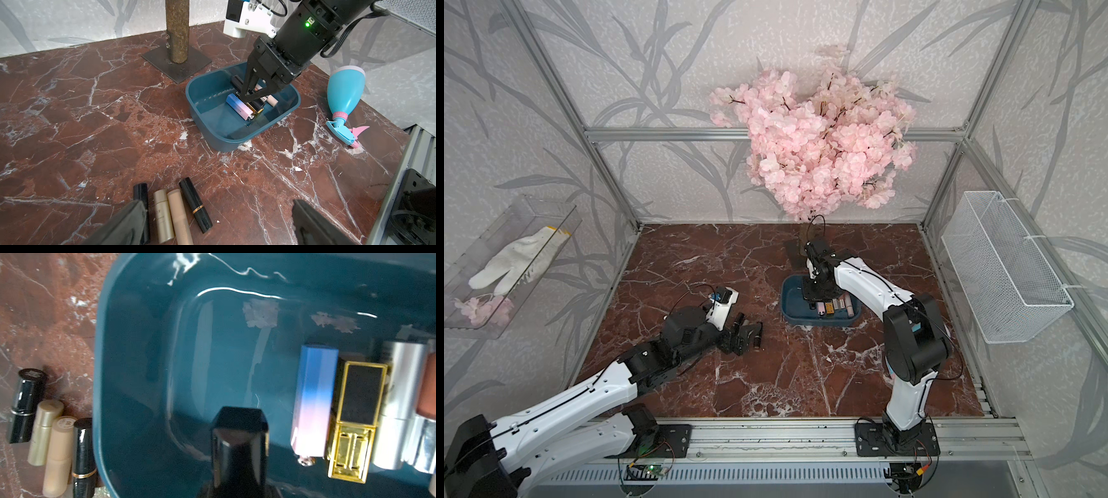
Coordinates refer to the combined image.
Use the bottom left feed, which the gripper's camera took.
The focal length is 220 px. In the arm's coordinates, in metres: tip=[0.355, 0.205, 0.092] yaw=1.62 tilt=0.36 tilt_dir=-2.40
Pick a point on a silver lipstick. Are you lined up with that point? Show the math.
Silver lipstick: pixel (397, 403)
Spot straight below the gripper: (238, 493)
Offset right in the picture ≈ 0.083 m
Offset up in the picture ≈ 0.026 m
Picture right, in the arm's axes = (cos(yaw), sin(yaw)) = (cos(1.62), sin(1.62)) = (-0.049, 0.999)
Picture up, in the arm's axes = (-sin(yaw), cos(yaw)) = (-0.999, -0.049)
Move = offset right × picture right + offset up × picture up = 0.083 × (-0.049, 0.999) + 0.026 × (-0.999, -0.049) = (-0.030, 0.082) m
New position = tip + move = (0.355, 0.205) + (-0.030, 0.082) = (0.325, 0.287) m
Distance to move = √((-0.030)² + 0.082²) = 0.087 m
Lined up (within 0.02 m)? 0.087 ≥ 0.02, so no
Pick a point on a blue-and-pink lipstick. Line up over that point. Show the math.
Blue-and-pink lipstick: pixel (312, 403)
Spot straight below the gripper: (238, 493)
Offset right in the picture ≈ 0.036 m
Offset up in the picture ≈ 0.021 m
Picture right, in the arm's axes = (cos(yaw), sin(yaw)) = (cos(1.62), sin(1.62)) = (-0.049, 0.999)
Picture up, in the arm's axes = (-sin(yaw), cos(yaw)) = (-0.999, -0.049)
Move = offset right × picture right + offset up × picture up = 0.036 × (-0.049, 0.999) + 0.021 × (-0.999, -0.049) = (-0.023, 0.035) m
New position = tip + move = (0.355, 0.205) + (-0.023, 0.035) = (0.332, 0.240) m
Distance to move = √((-0.023)² + 0.035²) = 0.042 m
Lined up already (within 0.02 m)? 0.042 ≥ 0.02, so no
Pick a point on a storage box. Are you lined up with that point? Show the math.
Storage box: pixel (123, 316)
Spot straight below the gripper: (238, 493)
Offset right in the picture ≈ -0.073 m
Offset up in the picture ≈ 0.072 m
Picture right, in the arm's axes = (cos(yaw), sin(yaw)) = (cos(1.62), sin(1.62)) = (-0.049, 0.999)
Picture up, in the arm's axes = (-sin(yaw), cos(yaw)) = (-0.999, -0.049)
Move = offset right × picture right + offset up × picture up = -0.073 × (-0.049, 0.999) + 0.072 × (-0.999, -0.049) = (-0.068, -0.076) m
New position = tip + move = (0.355, 0.205) + (-0.068, -0.076) = (0.287, 0.129) m
Distance to move = √((-0.068)² + (-0.076)²) = 0.102 m
Lined up (within 0.02 m)? 0.102 ≥ 0.02, so no
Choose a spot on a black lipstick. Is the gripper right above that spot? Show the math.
Black lipstick: pixel (237, 453)
Spot straight below the gripper: (238, 493)
Offset right in the picture ≈ 0.004 m
Offset up in the picture ≈ 0.030 m
Picture right, in the arm's axes = (cos(yaw), sin(yaw)) = (cos(1.62), sin(1.62)) = (-0.049, 0.999)
Picture up, in the arm's axes = (-sin(yaw), cos(yaw)) = (-0.999, -0.049)
Move = offset right × picture right + offset up × picture up = 0.004 × (-0.049, 0.999) + 0.030 × (-0.999, -0.049) = (-0.030, 0.003) m
New position = tip + move = (0.355, 0.205) + (-0.030, 0.003) = (0.325, 0.208) m
Distance to move = √((-0.030)² + 0.003²) = 0.030 m
Lined up (within 0.02 m)? 0.030 ≥ 0.02, so no
